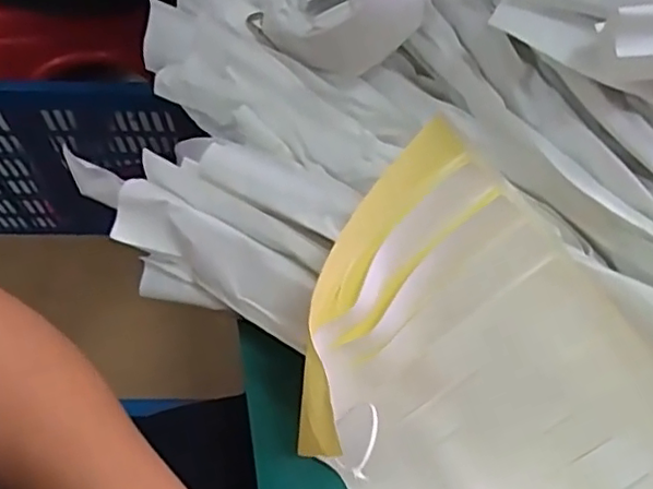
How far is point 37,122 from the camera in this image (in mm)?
1044

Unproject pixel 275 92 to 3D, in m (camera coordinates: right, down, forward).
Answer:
(-0.037, -0.110, 0.472)

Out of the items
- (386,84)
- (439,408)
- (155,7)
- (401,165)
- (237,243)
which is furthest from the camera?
(155,7)

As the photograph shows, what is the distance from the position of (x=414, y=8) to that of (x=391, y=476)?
29.9cm

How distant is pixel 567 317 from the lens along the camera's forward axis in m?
0.32

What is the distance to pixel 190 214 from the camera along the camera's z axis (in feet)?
1.34

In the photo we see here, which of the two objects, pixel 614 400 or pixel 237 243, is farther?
pixel 237 243

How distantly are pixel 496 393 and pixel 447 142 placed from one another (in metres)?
0.14

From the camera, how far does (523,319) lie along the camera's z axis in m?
0.33

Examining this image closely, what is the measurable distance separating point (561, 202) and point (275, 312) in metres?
0.18

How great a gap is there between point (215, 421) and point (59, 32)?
74.2 centimetres

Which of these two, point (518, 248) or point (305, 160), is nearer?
point (518, 248)

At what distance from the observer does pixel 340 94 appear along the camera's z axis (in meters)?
0.47

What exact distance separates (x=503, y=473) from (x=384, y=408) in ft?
0.24

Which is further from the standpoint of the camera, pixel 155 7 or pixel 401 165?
pixel 155 7

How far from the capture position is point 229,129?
493 mm

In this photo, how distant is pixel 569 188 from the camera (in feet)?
1.24

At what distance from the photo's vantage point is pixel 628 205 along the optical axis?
14.08 inches

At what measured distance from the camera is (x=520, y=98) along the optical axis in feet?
1.32

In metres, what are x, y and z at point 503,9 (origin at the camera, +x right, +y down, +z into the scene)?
(0.103, -0.136, 0.374)

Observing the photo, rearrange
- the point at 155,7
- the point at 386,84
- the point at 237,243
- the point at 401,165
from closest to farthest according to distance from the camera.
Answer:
the point at 401,165 → the point at 237,243 → the point at 386,84 → the point at 155,7

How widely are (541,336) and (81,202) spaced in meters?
1.12

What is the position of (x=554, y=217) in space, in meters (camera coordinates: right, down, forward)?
(0.137, -0.016, 0.384)
